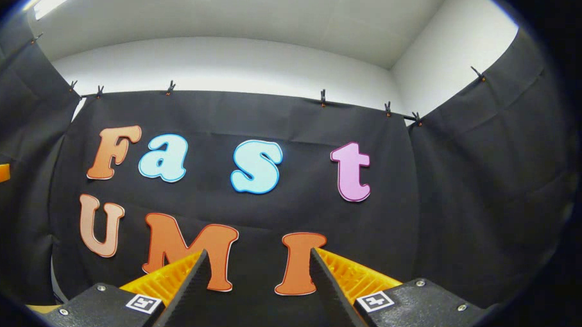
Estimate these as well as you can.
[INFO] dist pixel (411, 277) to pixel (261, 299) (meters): 0.646
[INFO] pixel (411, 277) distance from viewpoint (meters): 0.651
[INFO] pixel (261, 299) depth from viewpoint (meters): 0.533
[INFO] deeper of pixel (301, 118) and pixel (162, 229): pixel (301, 118)
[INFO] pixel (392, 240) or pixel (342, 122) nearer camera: pixel (392, 240)
